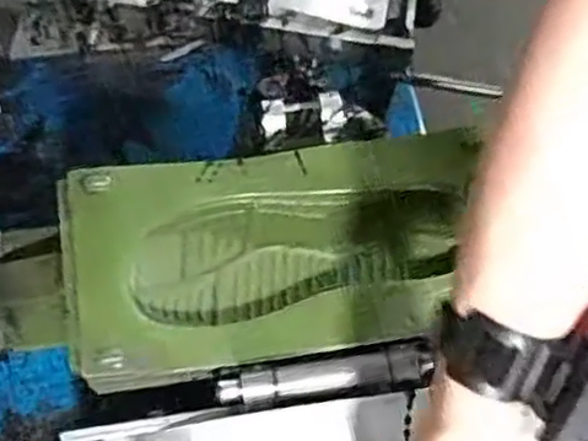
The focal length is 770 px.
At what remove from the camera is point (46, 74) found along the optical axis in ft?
2.804

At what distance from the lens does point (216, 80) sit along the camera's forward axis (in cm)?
85.1

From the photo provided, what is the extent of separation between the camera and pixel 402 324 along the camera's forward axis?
0.593 m

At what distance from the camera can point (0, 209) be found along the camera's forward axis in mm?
800

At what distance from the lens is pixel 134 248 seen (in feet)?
2.004

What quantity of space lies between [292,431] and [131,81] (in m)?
0.463

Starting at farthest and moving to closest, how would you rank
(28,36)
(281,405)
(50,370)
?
(28,36) → (50,370) → (281,405)

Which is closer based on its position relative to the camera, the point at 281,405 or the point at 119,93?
the point at 281,405

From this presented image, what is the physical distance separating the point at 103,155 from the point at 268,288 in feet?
1.037

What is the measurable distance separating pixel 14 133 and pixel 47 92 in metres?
0.058

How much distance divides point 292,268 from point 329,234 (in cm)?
4.4

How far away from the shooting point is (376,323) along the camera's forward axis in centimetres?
59.4

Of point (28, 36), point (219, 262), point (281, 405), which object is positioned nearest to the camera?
point (281, 405)

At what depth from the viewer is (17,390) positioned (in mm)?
733

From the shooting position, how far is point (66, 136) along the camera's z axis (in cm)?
84.4

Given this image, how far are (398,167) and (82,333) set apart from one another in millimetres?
283

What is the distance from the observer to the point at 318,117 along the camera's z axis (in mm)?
646

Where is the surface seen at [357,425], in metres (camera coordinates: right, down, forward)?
(0.046, 0.149, 0.558)

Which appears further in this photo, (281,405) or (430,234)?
(430,234)

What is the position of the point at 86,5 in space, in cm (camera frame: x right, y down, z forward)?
(-18.9, -19.5, 70.8)

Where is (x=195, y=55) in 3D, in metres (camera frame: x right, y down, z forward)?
(-0.107, -0.178, 0.843)

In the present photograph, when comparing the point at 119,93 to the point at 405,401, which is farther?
the point at 119,93

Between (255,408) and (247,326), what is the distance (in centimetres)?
6.5
